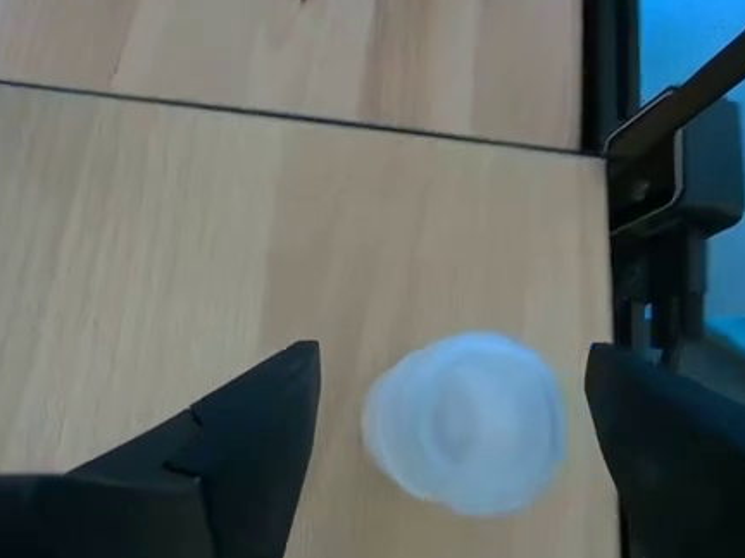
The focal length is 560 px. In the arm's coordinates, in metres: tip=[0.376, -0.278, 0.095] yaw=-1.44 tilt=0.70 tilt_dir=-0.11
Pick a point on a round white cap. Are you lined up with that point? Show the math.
Round white cap: at (468, 421)
Going straight down, the gripper lands at: (453, 376)
Offset right in the image ≈ -0.001 m
Offset up in the image ≈ -0.010 m
Image right, in the arm's axes = (cos(yaw), sin(yaw)) = (cos(-1.44), sin(-1.44)) = (0.130, -0.991)
Image up, in the arm's axes = (-sin(yaw), cos(yaw)) = (0.991, 0.130)
Move = offset right × image right + offset up × image up = -0.001 × (0.130, -0.991) + (-0.010) × (0.991, 0.130) = (-0.010, 0.000) m
Goal = tip + move = (0.376, -0.278) + (-0.010, 0.000) = (0.366, -0.278) m
Length of the move = √((-0.010)² + 0.000²) = 0.010 m
Lined up (within 0.02 m)? 0.010 < 0.02, so yes
